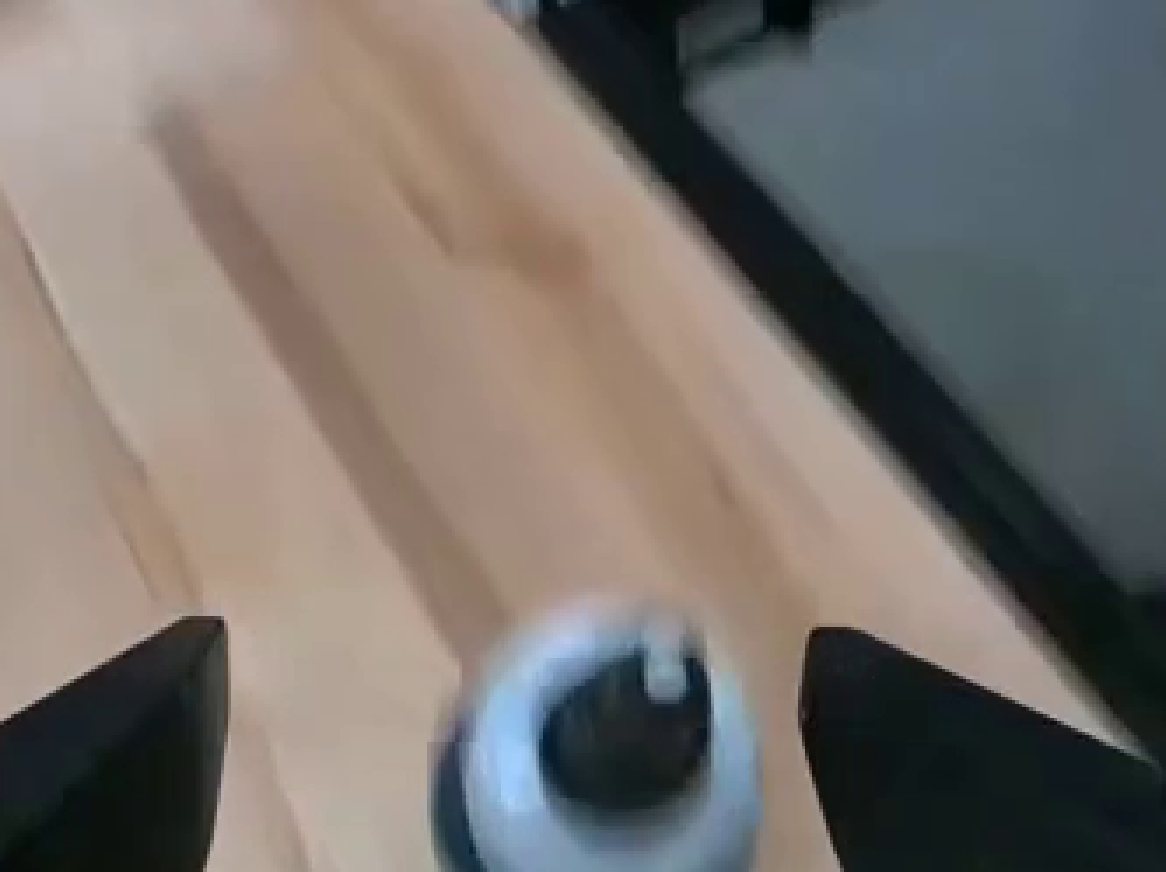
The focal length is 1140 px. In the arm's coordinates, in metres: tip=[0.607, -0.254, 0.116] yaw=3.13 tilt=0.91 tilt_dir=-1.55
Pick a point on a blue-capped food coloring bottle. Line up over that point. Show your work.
Blue-capped food coloring bottle: pixel (600, 775)
Spot straight below the gripper: (540, 683)
Offset right in the image ≈ 0.005 m
Offset up in the image ≈ -0.012 m
Image right, in the arm's axes = (cos(yaw), sin(yaw)) = (cos(3.13), sin(3.13)) = (-1.000, 0.012)
Image up, in the arm's axes = (-sin(yaw), cos(yaw)) = (-0.012, -1.000)
Move = offset right × image right + offset up × image up = 0.005 × (-1.000, 0.012) + (-0.012) × (-0.012, -1.000) = (-0.005, 0.012) m
Goal = tip + move = (0.607, -0.254) + (-0.005, 0.012) = (0.602, -0.242) m
Distance to move = √((-0.005)² + 0.012²) = 0.013 m
Lined up before moving (within 0.02 m)? 0.013 < 0.02, so yes
